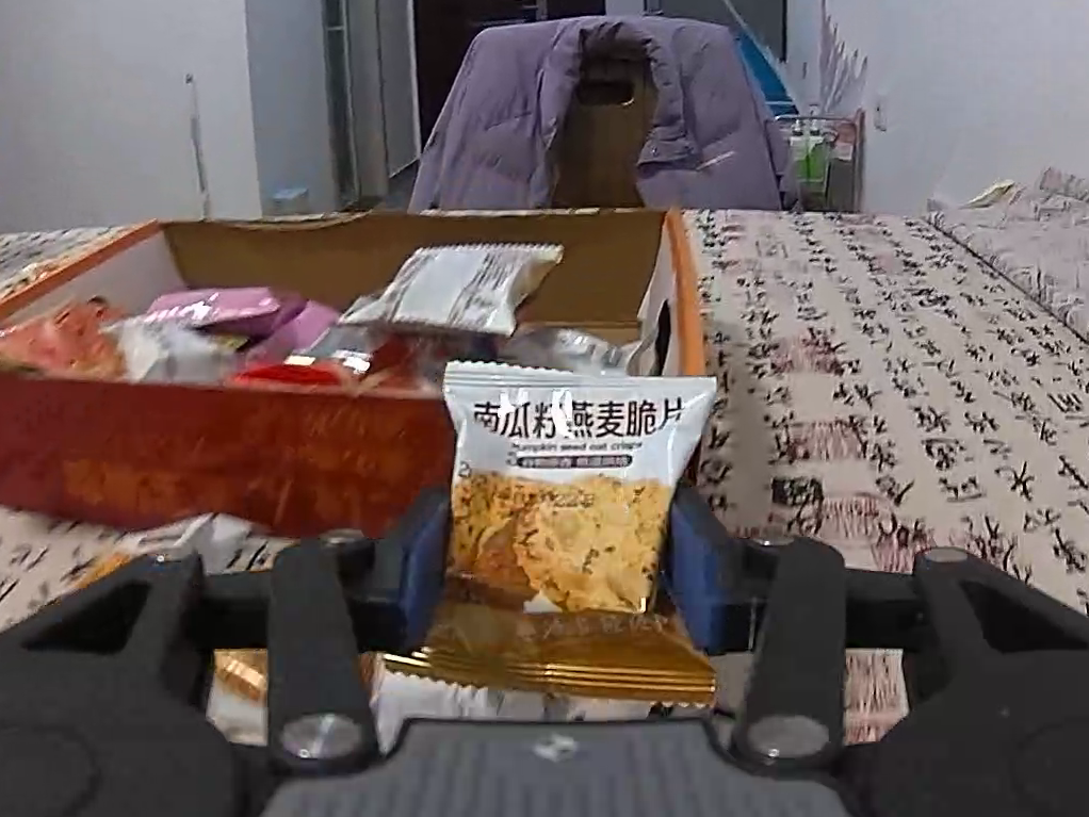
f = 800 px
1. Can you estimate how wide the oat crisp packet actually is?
1.6 inches.
